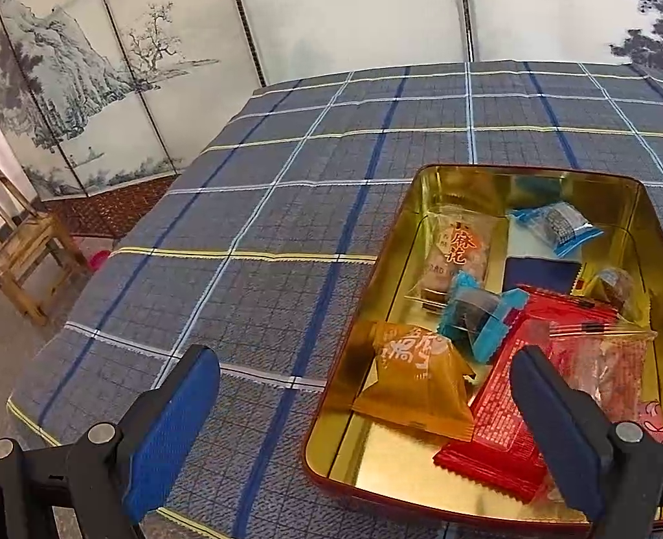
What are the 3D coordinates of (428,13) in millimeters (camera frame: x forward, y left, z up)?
(678, -191, 522)

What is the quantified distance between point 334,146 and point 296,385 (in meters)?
0.307

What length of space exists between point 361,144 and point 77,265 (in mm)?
1742

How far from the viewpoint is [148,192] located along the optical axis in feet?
4.473

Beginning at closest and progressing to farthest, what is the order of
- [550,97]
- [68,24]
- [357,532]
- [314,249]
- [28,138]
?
[357,532] < [314,249] < [550,97] < [68,24] < [28,138]

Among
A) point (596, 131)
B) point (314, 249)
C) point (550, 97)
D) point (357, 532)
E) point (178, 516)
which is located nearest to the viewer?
point (357, 532)

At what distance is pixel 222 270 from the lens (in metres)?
0.337

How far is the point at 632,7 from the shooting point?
0.502 m

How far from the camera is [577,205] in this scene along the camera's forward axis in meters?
0.259

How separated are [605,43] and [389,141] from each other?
61.3 cm

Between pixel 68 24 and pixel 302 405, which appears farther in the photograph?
pixel 68 24

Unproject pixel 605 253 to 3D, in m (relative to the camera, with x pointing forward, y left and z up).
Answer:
(0.244, -0.201, 0.008)

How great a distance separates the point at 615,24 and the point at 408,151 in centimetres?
63.4

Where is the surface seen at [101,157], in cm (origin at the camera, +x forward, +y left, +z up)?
(129.1, 88.4, 40.5)

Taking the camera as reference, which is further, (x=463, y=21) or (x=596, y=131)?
(x=463, y=21)

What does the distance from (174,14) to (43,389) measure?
95.8 cm

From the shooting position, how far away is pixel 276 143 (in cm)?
50.4

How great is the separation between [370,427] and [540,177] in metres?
0.208

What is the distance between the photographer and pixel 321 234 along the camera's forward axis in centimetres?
33.8

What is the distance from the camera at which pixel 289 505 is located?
18.4 centimetres

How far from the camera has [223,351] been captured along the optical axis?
272mm

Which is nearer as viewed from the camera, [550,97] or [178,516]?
[178,516]

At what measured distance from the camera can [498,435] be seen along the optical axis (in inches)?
6.64
